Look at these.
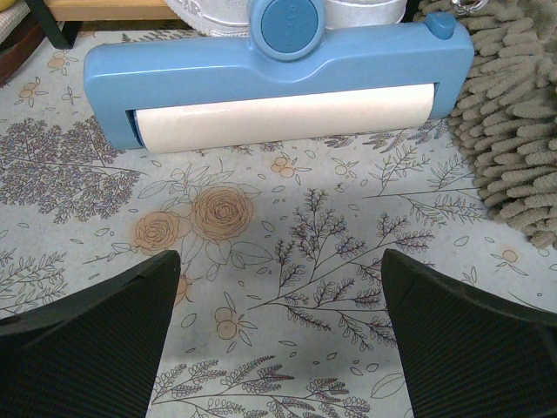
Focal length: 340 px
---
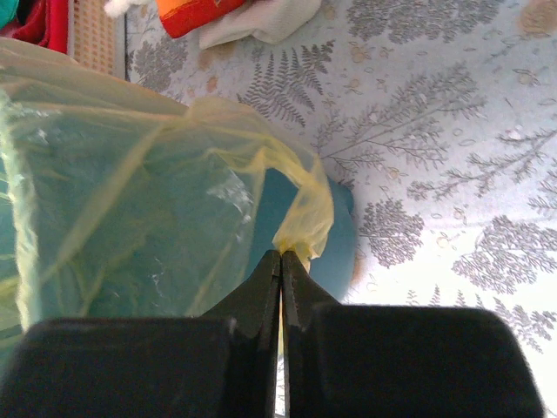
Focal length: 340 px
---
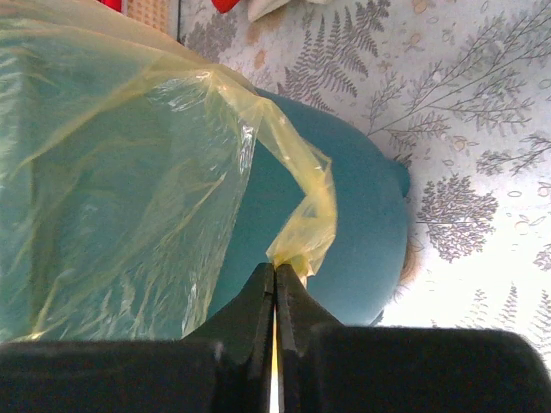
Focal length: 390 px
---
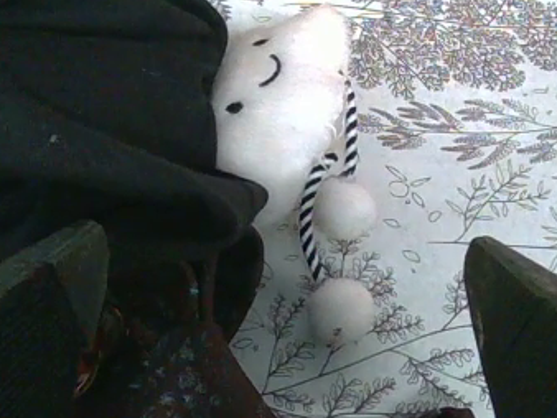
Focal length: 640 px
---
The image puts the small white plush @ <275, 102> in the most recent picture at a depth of 23.8 centimetres.
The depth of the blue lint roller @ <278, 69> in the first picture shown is 18.9 centimetres.
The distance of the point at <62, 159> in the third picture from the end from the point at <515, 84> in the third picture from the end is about 29.2 centimetres.
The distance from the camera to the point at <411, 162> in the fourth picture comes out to 28.8 centimetres.
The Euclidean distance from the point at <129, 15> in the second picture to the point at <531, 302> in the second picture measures 67.9 centimetres.
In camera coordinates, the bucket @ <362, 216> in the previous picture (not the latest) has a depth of 23.4 centimetres.
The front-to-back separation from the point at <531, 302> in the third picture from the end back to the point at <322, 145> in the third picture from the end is 10.3 centimetres.
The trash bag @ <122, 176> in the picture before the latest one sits 13.0 centimetres from the camera.
